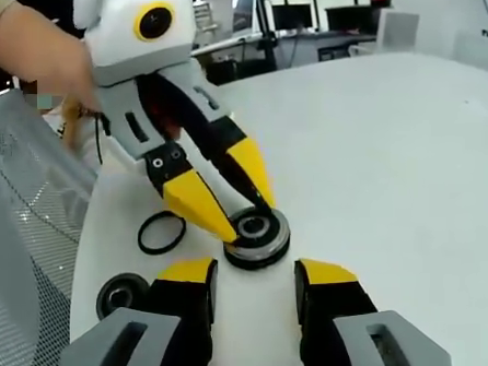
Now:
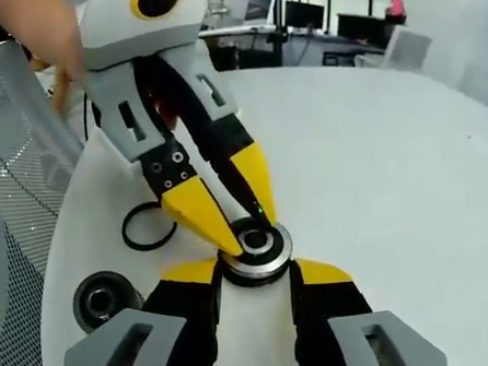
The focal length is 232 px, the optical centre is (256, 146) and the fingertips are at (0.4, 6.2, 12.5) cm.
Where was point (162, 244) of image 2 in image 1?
[174, 246]
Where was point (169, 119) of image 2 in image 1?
[173, 131]
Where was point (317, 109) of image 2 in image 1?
[311, 104]
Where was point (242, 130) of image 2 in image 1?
[235, 127]
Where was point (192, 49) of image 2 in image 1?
[188, 67]
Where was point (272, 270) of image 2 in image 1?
[271, 250]
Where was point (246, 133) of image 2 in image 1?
[239, 130]
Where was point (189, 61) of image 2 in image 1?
[187, 77]
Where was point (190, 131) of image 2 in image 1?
[193, 137]
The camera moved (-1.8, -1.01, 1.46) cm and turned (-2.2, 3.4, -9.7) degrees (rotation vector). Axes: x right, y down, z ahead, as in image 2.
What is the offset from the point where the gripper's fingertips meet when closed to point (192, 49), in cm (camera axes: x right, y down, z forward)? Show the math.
Match in image 1: (188, 67)
Lens distortion: too large to triangulate
Depth by eye ≈ 13.8 cm
Right of the camera ≈ -4.2 cm
Down from the camera ≈ -6.4 cm
From the fingertips = (right, down, depth) - fingertips = (-4.2, -6.4, 13.8) - (0.4, 6.2, 12.5) = (-4.6, -12.6, 1.3) cm
Would the fingertips close on that exact spot? no
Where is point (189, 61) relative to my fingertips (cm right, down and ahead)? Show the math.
Match in image 1: (187, 77)
Lens distortion: too large to triangulate
Depth by eye ≈ 13.5 cm
Right of the camera ≈ -4.2 cm
Down from the camera ≈ -5.4 cm
From the fingertips = (right, down, depth) - fingertips = (-4.2, -5.4, 13.5) - (0.4, 6.2, 12.5) = (-4.6, -11.6, 1.0) cm
Would the fingertips close on that exact spot? no
